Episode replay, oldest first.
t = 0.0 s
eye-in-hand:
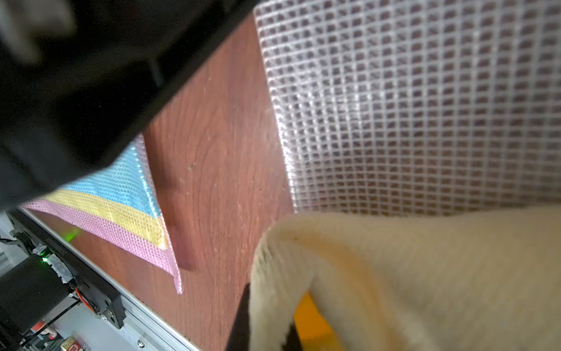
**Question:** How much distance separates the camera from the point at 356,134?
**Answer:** Around 8.5 cm.

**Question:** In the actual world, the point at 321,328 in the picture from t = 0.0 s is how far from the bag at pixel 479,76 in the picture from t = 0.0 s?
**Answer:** I get 7.5 cm.

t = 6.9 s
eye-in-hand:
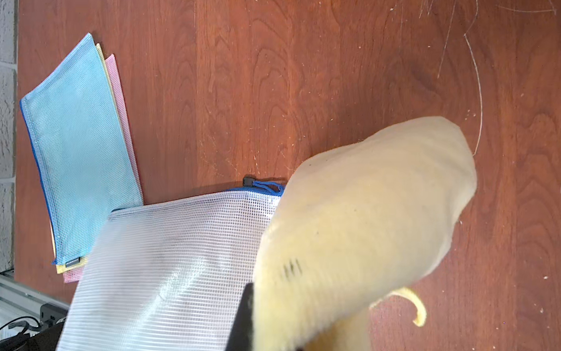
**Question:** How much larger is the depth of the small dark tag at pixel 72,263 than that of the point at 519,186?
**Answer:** It's 24.1 cm farther away.

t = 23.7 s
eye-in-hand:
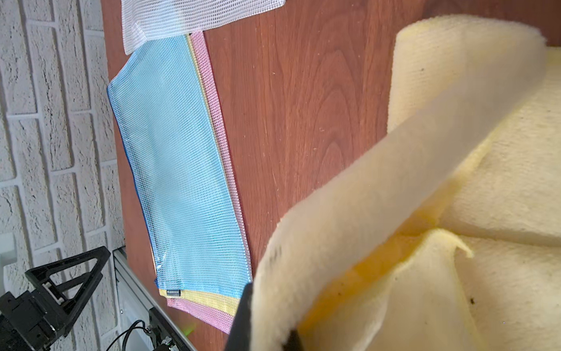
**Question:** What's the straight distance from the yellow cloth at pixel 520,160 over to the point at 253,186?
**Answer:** That's roughly 20.3 cm.

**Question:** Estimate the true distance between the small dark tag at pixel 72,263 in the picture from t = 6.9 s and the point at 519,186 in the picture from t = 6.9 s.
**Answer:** Roughly 66.6 cm in a straight line.

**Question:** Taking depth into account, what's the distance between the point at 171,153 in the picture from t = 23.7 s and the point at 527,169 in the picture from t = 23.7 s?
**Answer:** It comes to 36.0 cm.

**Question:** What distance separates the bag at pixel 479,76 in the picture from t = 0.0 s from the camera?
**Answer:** Around 6.3 cm.

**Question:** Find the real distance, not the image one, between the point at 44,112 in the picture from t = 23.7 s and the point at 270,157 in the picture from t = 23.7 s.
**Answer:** It's about 51.7 cm.

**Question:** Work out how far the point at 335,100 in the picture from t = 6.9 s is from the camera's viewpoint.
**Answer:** It's about 31.4 cm away.

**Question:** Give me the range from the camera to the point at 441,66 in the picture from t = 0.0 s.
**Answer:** Close to 6.5 cm.

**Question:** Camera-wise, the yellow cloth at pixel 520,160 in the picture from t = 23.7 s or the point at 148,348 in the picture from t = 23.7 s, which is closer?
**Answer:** Going with the yellow cloth at pixel 520,160 in the picture from t = 23.7 s.

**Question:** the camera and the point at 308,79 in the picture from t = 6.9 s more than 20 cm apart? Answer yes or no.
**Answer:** Yes

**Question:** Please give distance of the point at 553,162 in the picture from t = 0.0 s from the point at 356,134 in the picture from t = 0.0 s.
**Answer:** Around 4.6 cm, point to point.

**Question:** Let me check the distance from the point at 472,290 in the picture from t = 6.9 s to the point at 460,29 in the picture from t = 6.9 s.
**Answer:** It's about 23.8 cm.

